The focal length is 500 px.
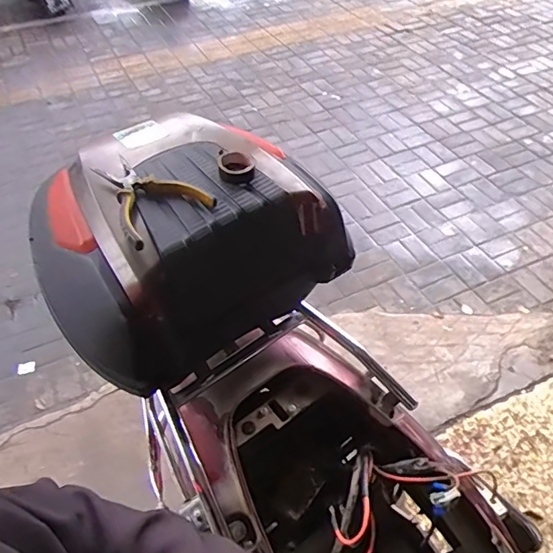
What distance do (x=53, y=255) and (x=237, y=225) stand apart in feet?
0.774

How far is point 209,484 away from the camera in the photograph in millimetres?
749

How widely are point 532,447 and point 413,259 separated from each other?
1.069 meters

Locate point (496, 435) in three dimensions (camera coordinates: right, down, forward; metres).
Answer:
(0.698, 0.506, 1.587)

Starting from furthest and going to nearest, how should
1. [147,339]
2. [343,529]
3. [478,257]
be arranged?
[478,257] > [343,529] > [147,339]

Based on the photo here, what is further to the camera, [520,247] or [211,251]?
[520,247]

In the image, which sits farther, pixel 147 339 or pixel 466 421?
pixel 466 421

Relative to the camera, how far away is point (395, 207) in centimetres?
270.4

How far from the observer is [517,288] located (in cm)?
225.2

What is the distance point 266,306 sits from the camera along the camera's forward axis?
0.737 m

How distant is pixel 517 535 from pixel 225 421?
597 millimetres

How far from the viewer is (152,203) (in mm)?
610

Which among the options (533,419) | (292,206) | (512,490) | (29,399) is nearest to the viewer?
(292,206)

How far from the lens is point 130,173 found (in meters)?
0.602

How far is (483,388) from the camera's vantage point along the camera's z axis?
171.5 cm

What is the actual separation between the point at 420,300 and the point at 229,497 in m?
1.642

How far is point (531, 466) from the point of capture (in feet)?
4.979

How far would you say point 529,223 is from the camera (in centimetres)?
256.5

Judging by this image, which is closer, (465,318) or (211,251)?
(211,251)

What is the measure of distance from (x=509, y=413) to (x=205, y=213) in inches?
57.14

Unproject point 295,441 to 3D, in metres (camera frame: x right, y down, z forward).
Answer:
(0.034, 0.290, 0.880)

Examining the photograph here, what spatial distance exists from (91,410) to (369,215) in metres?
1.621

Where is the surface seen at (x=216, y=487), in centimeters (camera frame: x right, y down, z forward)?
(-8.9, 31.3, 74.2)
